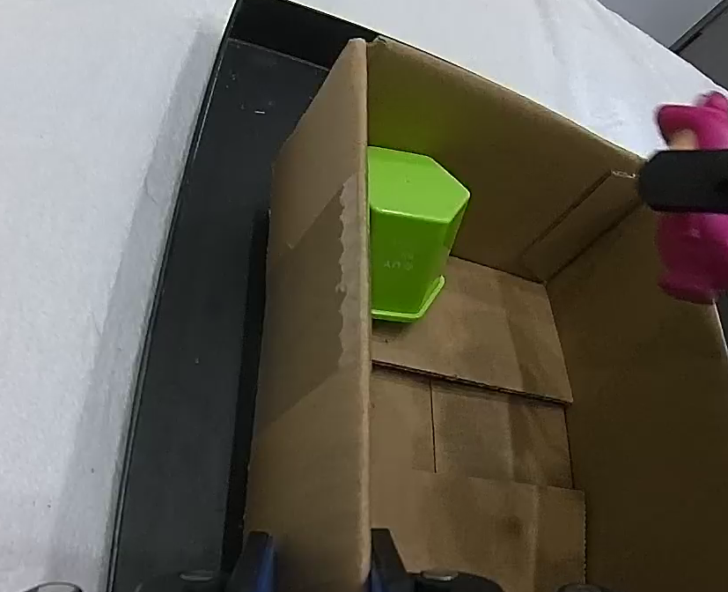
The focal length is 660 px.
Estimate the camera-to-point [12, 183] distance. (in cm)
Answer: about 24.2 cm
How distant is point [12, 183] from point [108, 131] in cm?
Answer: about 5.1 cm
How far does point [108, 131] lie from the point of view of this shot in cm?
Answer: about 27.4 cm
